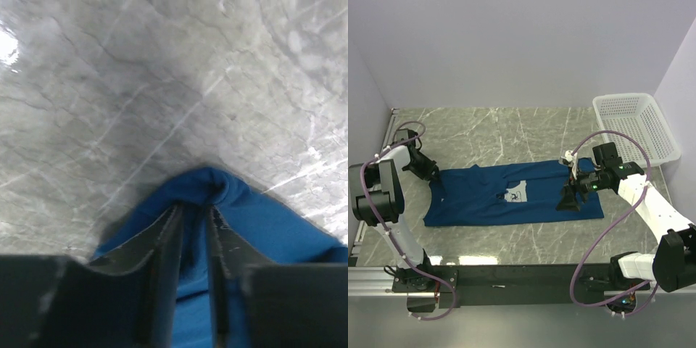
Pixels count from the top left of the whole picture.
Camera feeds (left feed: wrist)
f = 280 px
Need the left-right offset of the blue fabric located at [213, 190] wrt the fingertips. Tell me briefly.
10 mm right.
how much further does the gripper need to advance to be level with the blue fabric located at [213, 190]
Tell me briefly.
Roughly 8 mm.
